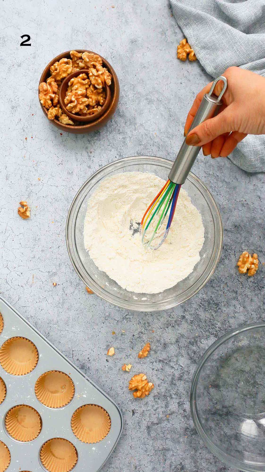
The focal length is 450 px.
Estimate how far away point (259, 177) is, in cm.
60.9
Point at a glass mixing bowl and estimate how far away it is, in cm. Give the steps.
Pixel: (110, 284)
Endpoints: (66, 232), (221, 246)
Span in the image = √((221 − 66)² + (246 − 232)²) = 156 px
True span ≈ 20.1 cm
Depth = focal length × true span ÷ span in the image = 450 × 20.1 ÷ 156 = 58.0 cm
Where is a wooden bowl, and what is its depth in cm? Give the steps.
Pixel: (98, 120)
Endpoints: (68, 51), (95, 130)
Span in the image = √((95 − 68)² + (130 − 51)²) = 83 px
True span ≈ 10.9 cm
Depth = focal length × true span ÷ span in the image = 450 × 10.9 ÷ 83 = 59.1 cm
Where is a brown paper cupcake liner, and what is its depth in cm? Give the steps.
Pixel: (54, 389)
Endpoints: (35, 386), (74, 392)
Span in the image = √((74 − 35)² + (392 − 386)²) = 39 px
True span ≈ 5.3 cm
Depth = focal length × true span ÷ span in the image = 450 × 5.3 ÷ 39 = 61.2 cm
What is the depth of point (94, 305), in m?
0.610
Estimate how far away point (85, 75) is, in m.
0.588
